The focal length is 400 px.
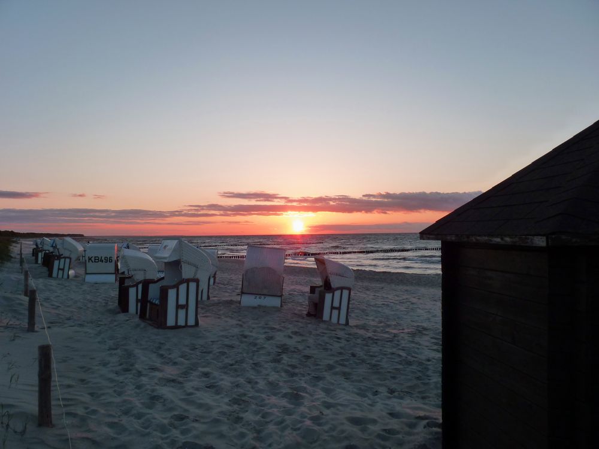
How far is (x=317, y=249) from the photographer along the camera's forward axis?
73.1 metres

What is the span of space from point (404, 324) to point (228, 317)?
5237mm

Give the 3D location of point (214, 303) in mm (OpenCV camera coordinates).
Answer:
(-2878, 2676, 13570)

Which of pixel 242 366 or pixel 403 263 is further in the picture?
pixel 403 263

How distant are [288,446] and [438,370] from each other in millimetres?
3962

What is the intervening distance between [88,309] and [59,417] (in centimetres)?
836

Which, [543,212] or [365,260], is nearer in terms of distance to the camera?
[543,212]

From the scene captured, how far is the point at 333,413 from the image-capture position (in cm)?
552

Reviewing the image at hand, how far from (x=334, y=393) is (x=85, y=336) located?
607 cm

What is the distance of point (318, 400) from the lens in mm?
5973

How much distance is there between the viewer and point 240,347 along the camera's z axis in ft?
27.8

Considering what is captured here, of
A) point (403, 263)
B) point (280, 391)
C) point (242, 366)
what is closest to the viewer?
point (280, 391)

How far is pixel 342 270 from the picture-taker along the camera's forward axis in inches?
477

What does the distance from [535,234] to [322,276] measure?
9.76 meters

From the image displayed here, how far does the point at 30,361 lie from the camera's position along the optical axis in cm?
691

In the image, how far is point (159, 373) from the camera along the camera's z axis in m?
6.82

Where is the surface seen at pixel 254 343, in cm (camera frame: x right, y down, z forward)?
(-98, 260, 881)

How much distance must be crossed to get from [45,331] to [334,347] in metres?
6.63

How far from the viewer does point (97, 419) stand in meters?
5.03

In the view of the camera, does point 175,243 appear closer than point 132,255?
Yes

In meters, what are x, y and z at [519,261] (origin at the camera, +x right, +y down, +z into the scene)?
(1.76, 0.30, 3.23)

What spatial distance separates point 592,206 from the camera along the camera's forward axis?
2832 mm

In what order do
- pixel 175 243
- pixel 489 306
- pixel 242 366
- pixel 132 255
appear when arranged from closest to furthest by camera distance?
pixel 489 306, pixel 242 366, pixel 175 243, pixel 132 255
